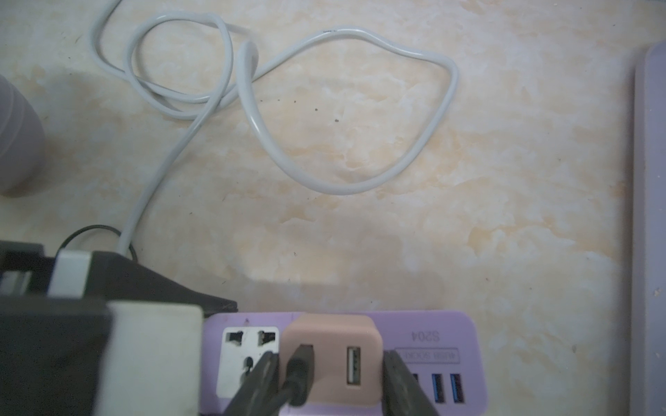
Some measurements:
Measured left/right from the fingertips, the power strip seen at [432, 335] sits 5.1 cm right.
